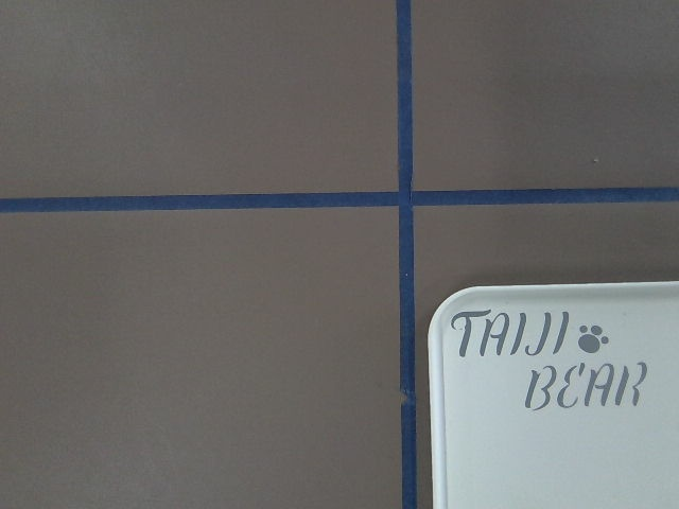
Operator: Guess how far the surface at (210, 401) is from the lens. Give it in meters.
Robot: 0.34
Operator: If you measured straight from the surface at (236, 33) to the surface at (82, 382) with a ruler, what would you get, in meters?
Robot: 0.27
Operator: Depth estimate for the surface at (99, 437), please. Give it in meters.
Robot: 0.35
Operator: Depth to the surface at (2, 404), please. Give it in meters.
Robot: 0.35
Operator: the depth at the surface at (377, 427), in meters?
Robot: 0.34
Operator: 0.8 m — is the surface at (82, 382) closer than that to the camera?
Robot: Yep
